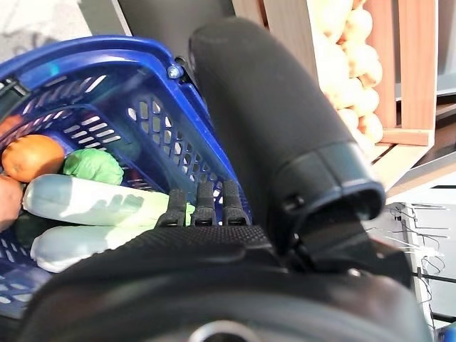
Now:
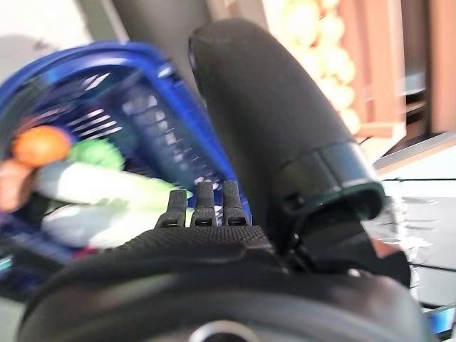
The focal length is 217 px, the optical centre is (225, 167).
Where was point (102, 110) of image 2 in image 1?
[102, 116]
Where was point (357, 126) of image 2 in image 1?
[381, 132]
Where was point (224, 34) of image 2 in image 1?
on the gripper
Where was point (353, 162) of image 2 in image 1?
on the gripper
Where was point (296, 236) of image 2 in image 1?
on the gripper
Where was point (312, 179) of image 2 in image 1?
on the gripper
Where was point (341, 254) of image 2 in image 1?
on the gripper
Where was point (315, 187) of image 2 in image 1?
on the gripper
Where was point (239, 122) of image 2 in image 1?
on the gripper
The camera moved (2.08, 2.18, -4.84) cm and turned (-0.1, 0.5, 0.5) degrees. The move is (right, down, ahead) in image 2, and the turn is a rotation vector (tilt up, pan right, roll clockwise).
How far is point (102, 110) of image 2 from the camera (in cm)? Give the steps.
Match in image 1: (102, 116)
Lens distortion: small
Without the rotation = (102, 116) rotated by (0.1, -0.5, -0.5) degrees = (99, 116)
Shift in y = 116 - 110 = 6 px, too small to triangulate
Depth by eye: about 39.0 cm
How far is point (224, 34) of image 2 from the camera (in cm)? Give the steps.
Match in image 1: it moves with the camera, so can't triangulate
Depth by eye: about 7.9 cm
